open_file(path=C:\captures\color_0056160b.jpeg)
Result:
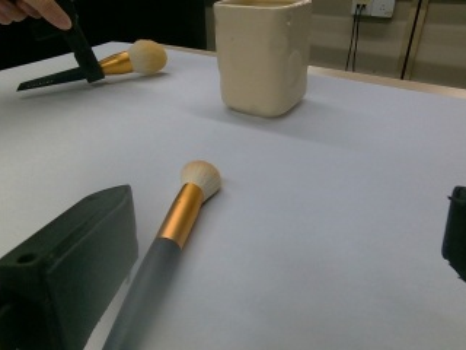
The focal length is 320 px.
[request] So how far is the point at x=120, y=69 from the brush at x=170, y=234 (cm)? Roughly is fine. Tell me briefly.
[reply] roughly 35 cm
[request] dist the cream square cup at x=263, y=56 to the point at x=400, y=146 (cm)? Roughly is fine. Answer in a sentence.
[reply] My estimate is 15 cm.
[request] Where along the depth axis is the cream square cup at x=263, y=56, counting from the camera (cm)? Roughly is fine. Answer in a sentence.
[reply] The camera is 30 cm from the cream square cup at x=263, y=56.
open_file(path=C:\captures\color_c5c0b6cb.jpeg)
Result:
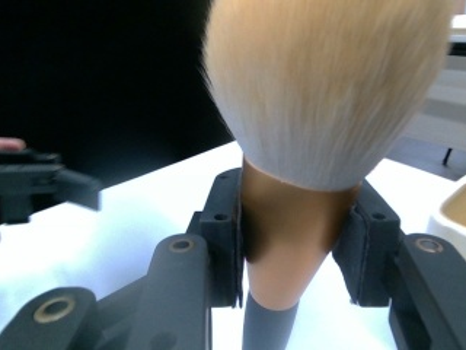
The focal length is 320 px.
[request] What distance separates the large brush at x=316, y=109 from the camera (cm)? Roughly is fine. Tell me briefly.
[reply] 6 cm, roughly.
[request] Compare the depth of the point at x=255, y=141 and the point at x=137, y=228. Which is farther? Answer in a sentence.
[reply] The point at x=137, y=228, it's more distant.
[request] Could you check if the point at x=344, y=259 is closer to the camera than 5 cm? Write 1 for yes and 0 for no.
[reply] 0
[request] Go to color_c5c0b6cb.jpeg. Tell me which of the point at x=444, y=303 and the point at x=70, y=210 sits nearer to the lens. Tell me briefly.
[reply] The point at x=444, y=303, I think.
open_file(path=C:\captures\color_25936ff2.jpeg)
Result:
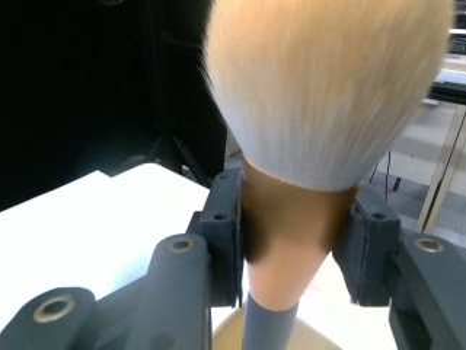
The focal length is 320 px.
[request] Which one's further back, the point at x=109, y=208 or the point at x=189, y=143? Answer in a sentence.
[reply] It's the point at x=189, y=143.
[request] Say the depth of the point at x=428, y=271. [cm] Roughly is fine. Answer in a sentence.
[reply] It's roughly 6 cm from the lens.
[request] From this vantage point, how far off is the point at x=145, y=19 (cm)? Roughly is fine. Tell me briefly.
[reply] 130 cm or so.
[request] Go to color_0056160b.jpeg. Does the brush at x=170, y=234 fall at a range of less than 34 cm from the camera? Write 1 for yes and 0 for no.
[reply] 1
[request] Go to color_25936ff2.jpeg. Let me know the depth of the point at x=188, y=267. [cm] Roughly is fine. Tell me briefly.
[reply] Close to 6 cm.
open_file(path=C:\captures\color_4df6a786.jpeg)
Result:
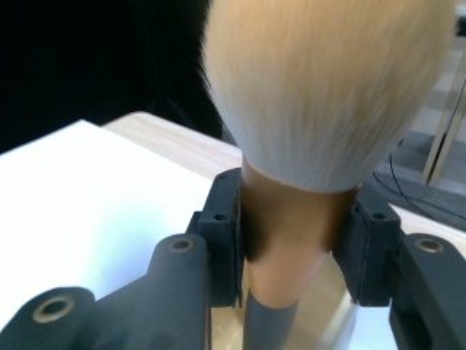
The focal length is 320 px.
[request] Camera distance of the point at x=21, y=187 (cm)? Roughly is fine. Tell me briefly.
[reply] Roughly 39 cm from the viewpoint.
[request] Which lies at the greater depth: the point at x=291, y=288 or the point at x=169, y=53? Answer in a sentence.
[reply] The point at x=169, y=53 is further away.
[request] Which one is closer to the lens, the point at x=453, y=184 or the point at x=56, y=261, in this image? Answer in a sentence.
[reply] It looks like the point at x=56, y=261 is nearer.
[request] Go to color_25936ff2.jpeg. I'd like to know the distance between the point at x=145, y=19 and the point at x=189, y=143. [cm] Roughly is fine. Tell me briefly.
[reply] roughly 56 cm
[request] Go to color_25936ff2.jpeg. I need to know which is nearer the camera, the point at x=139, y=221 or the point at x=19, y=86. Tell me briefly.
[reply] Going with the point at x=139, y=221.
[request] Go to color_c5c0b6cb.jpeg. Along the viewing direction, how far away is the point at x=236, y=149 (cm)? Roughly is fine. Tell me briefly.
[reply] Maybe 57 cm.
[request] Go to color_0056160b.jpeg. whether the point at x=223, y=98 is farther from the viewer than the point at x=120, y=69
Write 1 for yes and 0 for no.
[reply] 0
